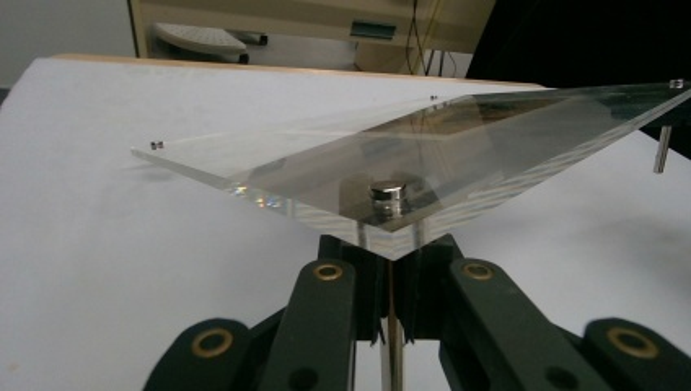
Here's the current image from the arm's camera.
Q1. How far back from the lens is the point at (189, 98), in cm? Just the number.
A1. 33.5

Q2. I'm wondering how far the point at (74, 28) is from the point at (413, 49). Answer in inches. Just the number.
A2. 49.8

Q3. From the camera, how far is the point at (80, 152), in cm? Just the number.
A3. 25.0

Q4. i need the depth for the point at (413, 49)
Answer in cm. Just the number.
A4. 161.7

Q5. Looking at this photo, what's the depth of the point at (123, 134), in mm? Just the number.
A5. 275

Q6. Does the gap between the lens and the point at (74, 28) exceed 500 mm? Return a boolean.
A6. True

